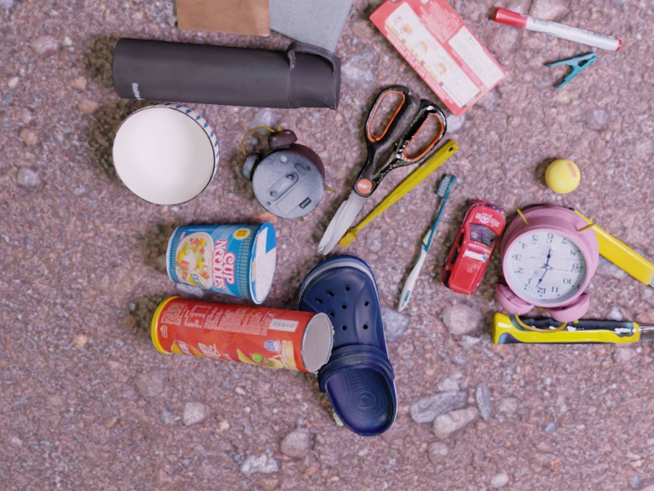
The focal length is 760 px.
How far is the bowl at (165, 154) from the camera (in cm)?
88.2
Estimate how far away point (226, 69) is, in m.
0.811
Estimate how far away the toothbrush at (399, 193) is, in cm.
91.9
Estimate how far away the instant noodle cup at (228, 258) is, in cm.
91.3
